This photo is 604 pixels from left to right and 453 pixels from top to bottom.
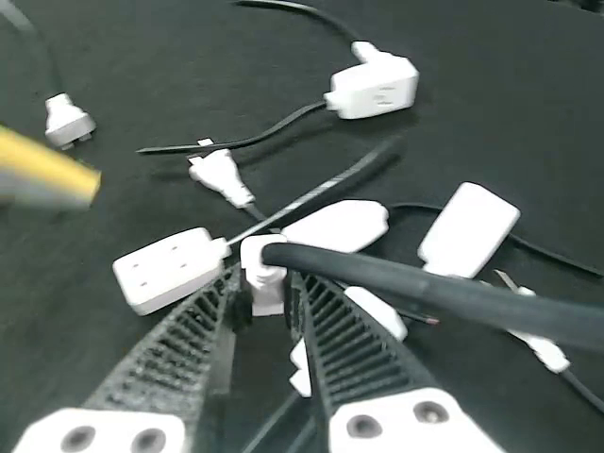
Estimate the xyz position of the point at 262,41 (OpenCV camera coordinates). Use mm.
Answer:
(-27, -141, 338)

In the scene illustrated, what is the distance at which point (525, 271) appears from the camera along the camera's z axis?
23.9 centimetres

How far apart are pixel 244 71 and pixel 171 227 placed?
0.137 metres

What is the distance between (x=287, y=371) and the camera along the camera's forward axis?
0.217 m

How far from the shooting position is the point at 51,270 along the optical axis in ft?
0.817

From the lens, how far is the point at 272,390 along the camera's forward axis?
0.700 feet

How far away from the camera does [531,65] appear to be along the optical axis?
31.5 cm

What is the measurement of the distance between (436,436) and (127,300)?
0.203 m

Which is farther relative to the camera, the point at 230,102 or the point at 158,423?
the point at 230,102

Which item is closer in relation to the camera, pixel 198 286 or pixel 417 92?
pixel 198 286

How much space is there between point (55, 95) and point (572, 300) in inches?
14.26

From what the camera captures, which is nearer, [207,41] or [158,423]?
[158,423]

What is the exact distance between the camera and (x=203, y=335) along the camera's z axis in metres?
0.101

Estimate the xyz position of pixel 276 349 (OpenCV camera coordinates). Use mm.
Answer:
(-10, 67, 223)

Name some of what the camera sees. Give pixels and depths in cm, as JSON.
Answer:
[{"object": "white plug", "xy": [257, 263], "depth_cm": 13.0}]

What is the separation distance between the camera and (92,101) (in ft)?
1.025

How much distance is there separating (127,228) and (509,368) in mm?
224

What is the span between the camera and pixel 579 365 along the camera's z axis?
0.703ft
